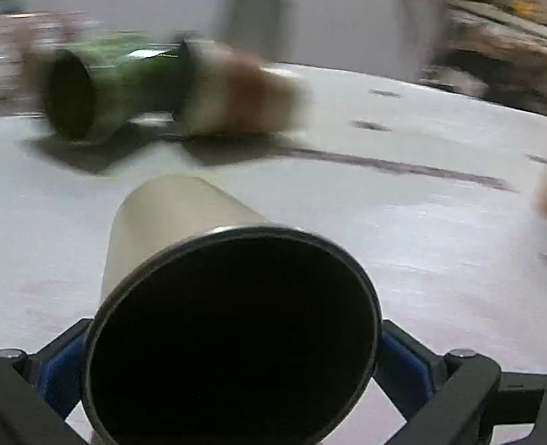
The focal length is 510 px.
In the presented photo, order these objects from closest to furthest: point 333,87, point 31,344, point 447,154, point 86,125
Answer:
1. point 31,344
2. point 86,125
3. point 447,154
4. point 333,87

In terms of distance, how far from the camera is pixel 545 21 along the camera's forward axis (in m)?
2.686

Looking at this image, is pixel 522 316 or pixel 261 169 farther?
pixel 261 169

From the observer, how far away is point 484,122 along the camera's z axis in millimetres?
659

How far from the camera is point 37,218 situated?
0.260 meters

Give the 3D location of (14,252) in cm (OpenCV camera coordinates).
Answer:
(-12.9, 1.6, 23.0)

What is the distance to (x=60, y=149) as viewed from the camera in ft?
1.103

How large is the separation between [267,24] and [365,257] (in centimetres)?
26.1

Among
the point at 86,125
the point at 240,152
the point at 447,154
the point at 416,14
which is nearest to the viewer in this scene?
the point at 86,125

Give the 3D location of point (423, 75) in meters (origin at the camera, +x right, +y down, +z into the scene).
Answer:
(0.438, -0.417, 1.372)

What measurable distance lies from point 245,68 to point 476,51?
1.181m

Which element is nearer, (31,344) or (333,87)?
(31,344)

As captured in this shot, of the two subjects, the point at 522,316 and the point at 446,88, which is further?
the point at 446,88

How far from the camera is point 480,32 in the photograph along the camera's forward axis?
1.282m

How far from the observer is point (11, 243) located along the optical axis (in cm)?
23.5

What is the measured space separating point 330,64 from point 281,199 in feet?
3.558

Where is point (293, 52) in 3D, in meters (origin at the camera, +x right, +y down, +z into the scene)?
(0.058, -0.452, 1.302)

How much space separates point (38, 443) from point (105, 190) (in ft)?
0.824

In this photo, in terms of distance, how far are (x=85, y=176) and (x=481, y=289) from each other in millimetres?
259

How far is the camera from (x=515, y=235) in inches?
14.31

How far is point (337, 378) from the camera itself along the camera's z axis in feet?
0.438

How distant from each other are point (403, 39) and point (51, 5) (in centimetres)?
95.5

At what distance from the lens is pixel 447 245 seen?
12.82 inches
